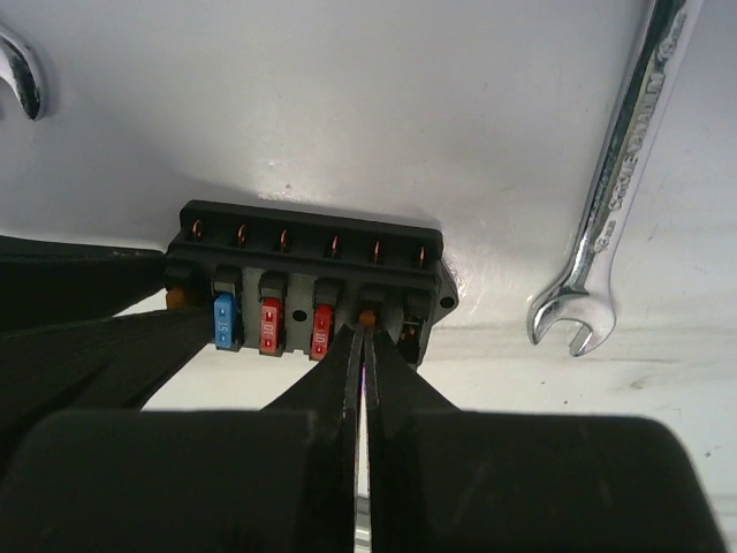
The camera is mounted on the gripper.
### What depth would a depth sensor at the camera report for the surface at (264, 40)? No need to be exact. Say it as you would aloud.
Fourteen centimetres

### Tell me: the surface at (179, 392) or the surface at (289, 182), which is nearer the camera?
The surface at (289, 182)

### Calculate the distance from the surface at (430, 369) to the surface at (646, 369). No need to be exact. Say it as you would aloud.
Ten centimetres

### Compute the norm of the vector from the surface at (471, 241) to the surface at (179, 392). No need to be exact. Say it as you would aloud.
Sixteen centimetres

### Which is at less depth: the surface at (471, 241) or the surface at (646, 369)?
The surface at (471, 241)

